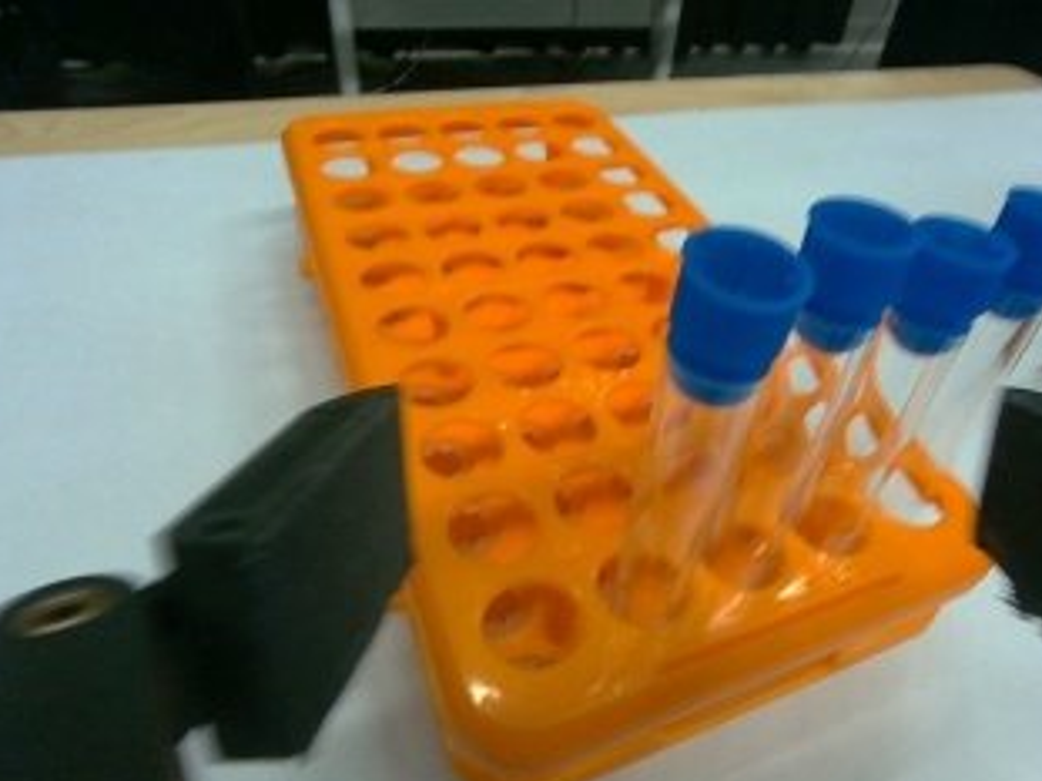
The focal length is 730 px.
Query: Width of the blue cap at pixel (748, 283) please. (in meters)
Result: 0.014
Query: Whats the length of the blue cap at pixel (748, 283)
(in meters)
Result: 0.022
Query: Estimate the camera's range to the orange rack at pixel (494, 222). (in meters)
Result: 0.229
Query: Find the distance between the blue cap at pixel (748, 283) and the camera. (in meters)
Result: 0.093
